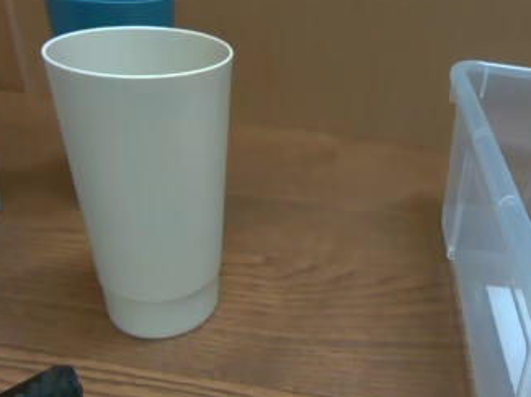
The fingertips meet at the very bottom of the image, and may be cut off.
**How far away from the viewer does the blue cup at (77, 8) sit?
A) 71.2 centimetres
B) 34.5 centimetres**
B) 34.5 centimetres

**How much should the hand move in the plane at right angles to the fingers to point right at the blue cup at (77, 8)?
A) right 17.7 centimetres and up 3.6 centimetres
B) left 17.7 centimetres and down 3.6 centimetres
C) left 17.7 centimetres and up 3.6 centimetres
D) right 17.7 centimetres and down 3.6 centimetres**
C) left 17.7 centimetres and up 3.6 centimetres

